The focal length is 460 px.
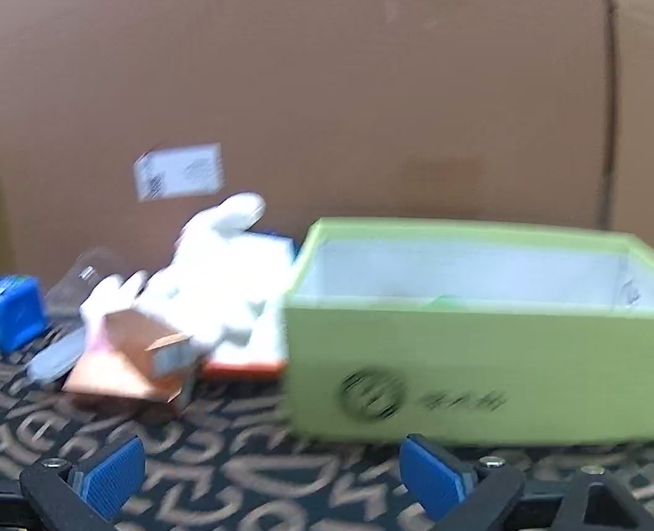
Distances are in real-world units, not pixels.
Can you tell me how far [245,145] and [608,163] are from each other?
33.0 centimetres

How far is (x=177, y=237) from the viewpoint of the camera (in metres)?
0.42

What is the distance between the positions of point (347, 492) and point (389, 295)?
0.641ft

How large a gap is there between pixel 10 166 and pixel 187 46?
0.792ft

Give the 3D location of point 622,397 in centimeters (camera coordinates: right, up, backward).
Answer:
(17.5, -6.9, -22.2)

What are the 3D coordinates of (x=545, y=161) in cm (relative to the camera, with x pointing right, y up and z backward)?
(19.3, 9.6, -37.1)

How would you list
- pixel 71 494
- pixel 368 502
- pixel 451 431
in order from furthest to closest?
1. pixel 451 431
2. pixel 368 502
3. pixel 71 494

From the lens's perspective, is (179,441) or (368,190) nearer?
(179,441)

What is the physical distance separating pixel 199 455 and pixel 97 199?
29.6 cm

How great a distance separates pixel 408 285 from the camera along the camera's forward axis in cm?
38.0

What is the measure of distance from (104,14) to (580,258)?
476mm

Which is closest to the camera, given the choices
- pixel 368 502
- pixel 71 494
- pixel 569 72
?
pixel 71 494

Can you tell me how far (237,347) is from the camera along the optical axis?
30.4 centimetres

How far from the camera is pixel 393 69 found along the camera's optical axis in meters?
0.36

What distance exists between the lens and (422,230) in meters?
0.37

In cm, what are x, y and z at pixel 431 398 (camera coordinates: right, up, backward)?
(5.7, -7.0, -23.6)

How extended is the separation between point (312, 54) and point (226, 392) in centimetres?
27.7

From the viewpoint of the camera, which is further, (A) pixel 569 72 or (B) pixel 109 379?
(A) pixel 569 72

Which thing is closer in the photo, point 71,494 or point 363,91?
point 71,494

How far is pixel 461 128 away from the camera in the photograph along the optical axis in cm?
37.0

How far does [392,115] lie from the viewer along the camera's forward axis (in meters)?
0.37

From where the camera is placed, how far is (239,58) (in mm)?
364

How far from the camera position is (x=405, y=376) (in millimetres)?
233
